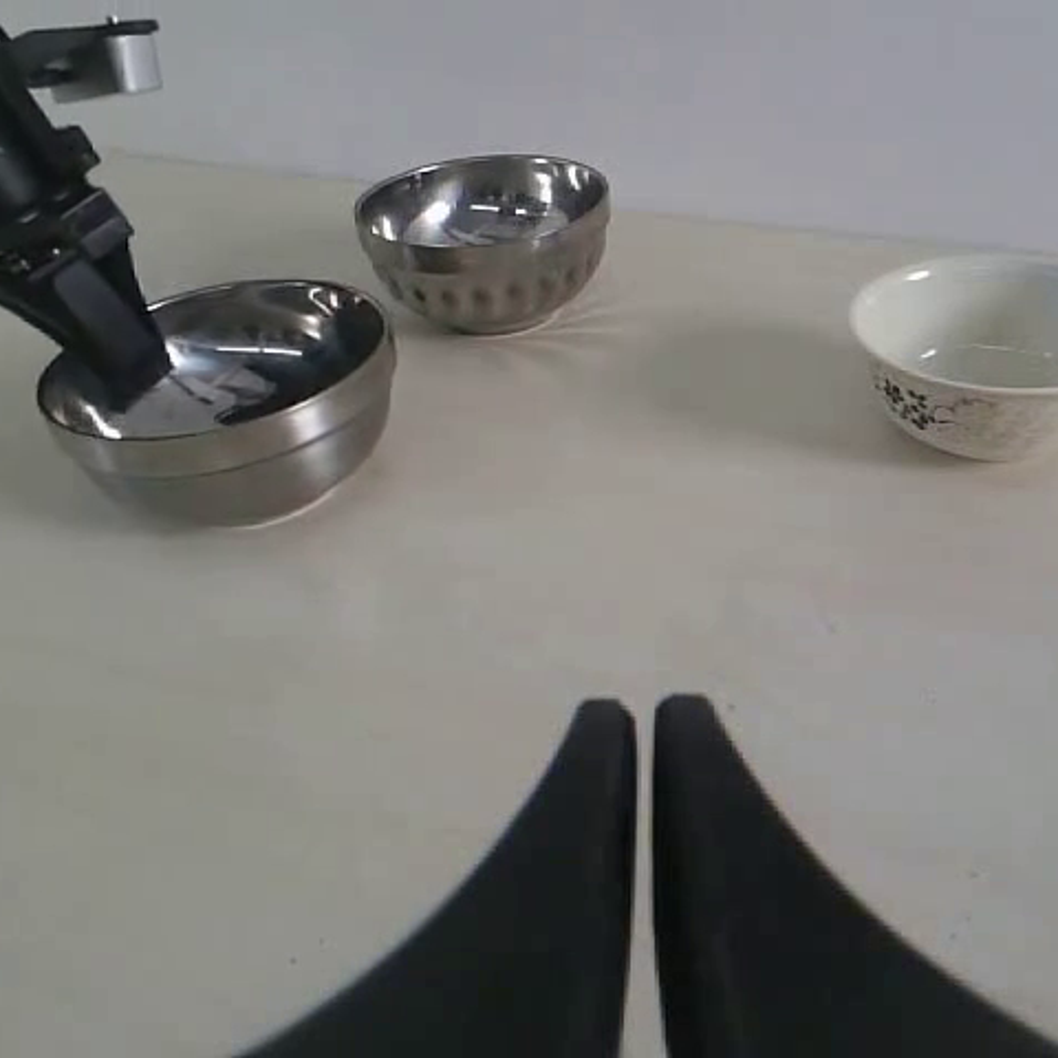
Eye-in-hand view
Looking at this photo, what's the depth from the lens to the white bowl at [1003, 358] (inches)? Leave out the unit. 20
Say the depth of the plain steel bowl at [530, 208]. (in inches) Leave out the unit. 24
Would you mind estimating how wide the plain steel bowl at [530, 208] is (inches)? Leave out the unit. 5
